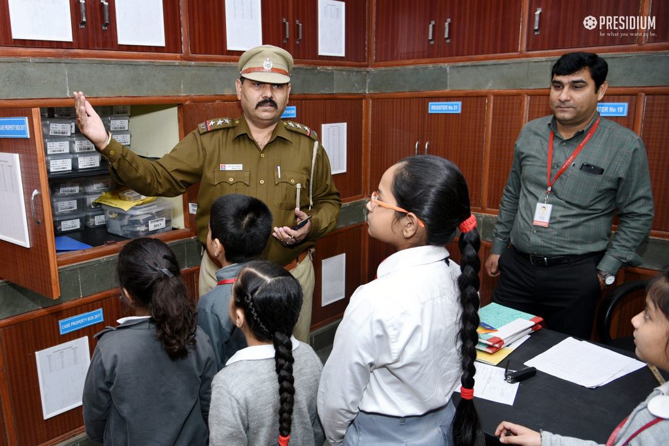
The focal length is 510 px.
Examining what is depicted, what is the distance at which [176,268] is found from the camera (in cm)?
162

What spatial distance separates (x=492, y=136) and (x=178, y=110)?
1889 millimetres

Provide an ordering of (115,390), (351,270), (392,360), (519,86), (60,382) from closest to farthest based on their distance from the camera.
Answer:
(392,360)
(115,390)
(60,382)
(519,86)
(351,270)

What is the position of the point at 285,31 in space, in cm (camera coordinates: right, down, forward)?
(-29, -114, 306)

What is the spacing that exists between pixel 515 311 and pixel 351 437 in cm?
110

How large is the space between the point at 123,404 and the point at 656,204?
8.89 ft

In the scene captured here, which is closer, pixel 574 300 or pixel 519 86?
pixel 574 300

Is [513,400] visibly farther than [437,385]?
Yes

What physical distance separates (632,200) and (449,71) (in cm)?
142

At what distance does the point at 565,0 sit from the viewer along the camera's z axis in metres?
2.83

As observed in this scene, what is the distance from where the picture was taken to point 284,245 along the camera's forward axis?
252 cm

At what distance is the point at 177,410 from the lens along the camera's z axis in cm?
159

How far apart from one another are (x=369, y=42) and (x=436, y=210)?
2706mm

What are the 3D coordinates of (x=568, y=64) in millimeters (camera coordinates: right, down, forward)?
(1105, -748, 2430)

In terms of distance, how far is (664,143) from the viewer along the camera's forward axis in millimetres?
2654

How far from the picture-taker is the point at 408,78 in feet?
11.6

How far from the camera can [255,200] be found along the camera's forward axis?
1.92m

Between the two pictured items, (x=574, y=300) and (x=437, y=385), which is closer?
(x=437, y=385)

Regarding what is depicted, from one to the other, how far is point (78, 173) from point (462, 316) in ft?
6.61

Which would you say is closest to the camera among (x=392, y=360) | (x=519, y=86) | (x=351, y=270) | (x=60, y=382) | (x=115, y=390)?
(x=392, y=360)

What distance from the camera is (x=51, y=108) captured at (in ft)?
8.05

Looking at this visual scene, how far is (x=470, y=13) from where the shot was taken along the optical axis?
3.19 metres

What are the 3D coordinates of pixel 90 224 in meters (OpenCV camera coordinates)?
(-1.31, 0.01, 2.75)
